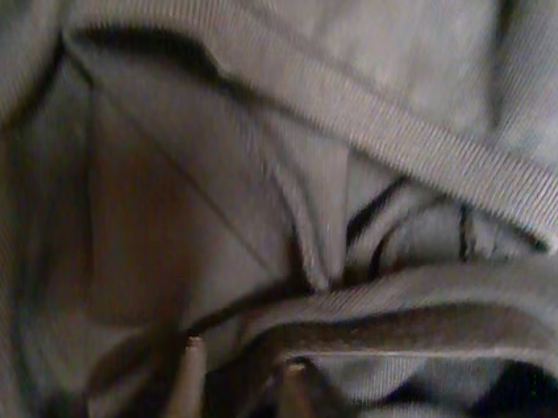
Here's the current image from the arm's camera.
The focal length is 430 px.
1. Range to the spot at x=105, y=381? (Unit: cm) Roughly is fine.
11 cm.
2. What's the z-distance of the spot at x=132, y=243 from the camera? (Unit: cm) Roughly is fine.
11 cm.
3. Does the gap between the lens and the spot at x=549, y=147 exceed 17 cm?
No.
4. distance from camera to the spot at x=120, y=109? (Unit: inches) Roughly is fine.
4 in.
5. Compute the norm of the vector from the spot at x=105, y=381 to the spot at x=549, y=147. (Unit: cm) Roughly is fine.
13 cm.
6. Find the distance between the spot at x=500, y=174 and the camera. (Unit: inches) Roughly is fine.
4 in.
